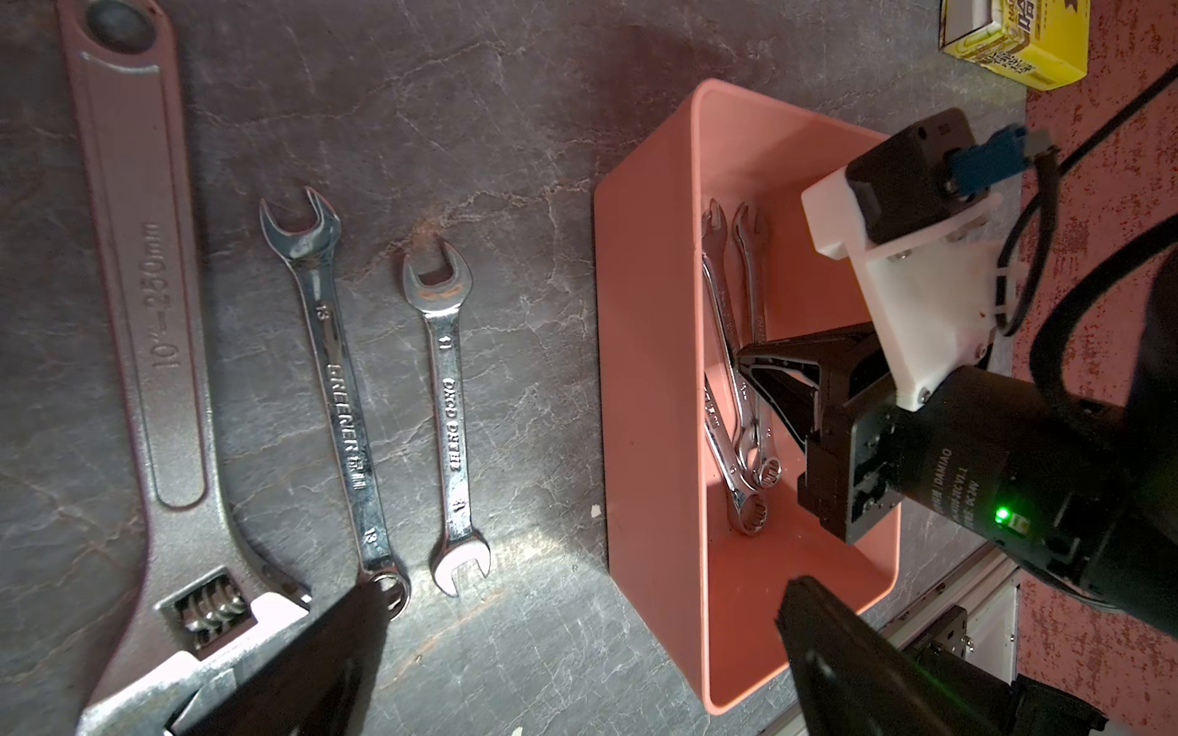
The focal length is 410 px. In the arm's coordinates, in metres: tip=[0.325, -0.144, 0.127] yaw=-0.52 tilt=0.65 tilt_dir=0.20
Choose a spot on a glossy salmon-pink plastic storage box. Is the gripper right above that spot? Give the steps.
Glossy salmon-pink plastic storage box: pixel (677, 519)
Going straight down, the gripper lands at: (465, 468)
Error right in the picture: about 0.070 m
Error up in the picture: about -0.014 m
Picture right, in the arm's axes = (cos(yaw), sin(yaw)) = (cos(-0.52), sin(-0.52)) = (0.868, -0.497)
Picture up, in the arm's axes = (-sin(yaw), cos(yaw)) = (0.497, 0.868)
Move = error right * picture right + error up * picture up = 0.070 * (0.868, -0.497) + (-0.014) * (0.497, 0.868) = (0.054, -0.047) m
Target = tip + move = (0.325, -0.144) + (0.054, -0.047) = (0.379, -0.191) m
Distance to move = sqrt(0.054^2 + (-0.047)^2) = 0.072 m
Lined up (within 0.02 m)? 0.072 >= 0.02, so no
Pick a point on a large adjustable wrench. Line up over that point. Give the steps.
Large adjustable wrench: pixel (218, 611)
Going straight down, the gripper lands at: (465, 468)
Error right in the picture: about -0.088 m
Error up in the picture: about -0.034 m
Picture right, in the arm's axes = (cos(yaw), sin(yaw)) = (cos(-0.52), sin(-0.52)) = (0.868, -0.497)
Picture up, in the arm's axes = (-sin(yaw), cos(yaw)) = (0.497, 0.868)
Move = error right * picture right + error up * picture up = -0.088 * (0.868, -0.497) + (-0.034) * (0.497, 0.868) = (-0.093, 0.014) m
Target = tip + move = (0.325, -0.144) + (-0.093, 0.014) = (0.232, -0.130) m
Distance to move = sqrt((-0.093)^2 + 0.014^2) = 0.094 m
Lined up already (within 0.02 m)? 0.094 >= 0.02, so no
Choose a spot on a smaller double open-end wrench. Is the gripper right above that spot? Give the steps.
Smaller double open-end wrench: pixel (750, 226)
Going straight down, the gripper lands at: (465, 468)
Error right in the picture: about 0.190 m
Error up in the picture: about 0.126 m
Picture right, in the arm's axes = (cos(yaw), sin(yaw)) = (cos(-0.52), sin(-0.52)) = (0.868, -0.497)
Picture up, in the arm's axes = (-sin(yaw), cos(yaw)) = (0.497, 0.868)
Move = error right * picture right + error up * picture up = 0.190 * (0.868, -0.497) + 0.126 * (0.497, 0.868) = (0.228, 0.015) m
Target = tip + move = (0.325, -0.144) + (0.228, 0.015) = (0.553, -0.129) m
Distance to move = sqrt(0.228^2 + 0.015^2) = 0.228 m
Lined up (within 0.02 m)? 0.228 >= 0.02, so no
